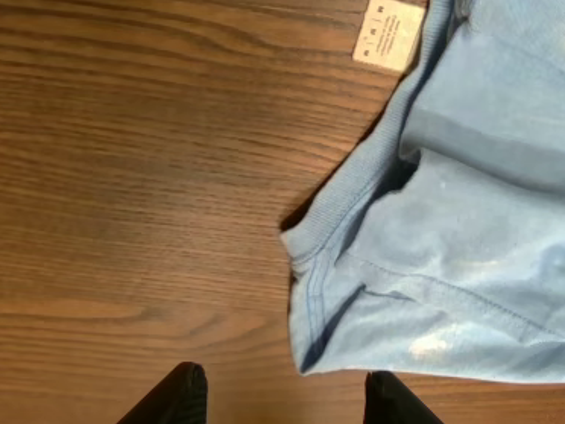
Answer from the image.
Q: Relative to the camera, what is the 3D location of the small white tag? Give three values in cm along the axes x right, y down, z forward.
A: 4.0, -7.0, 20.3
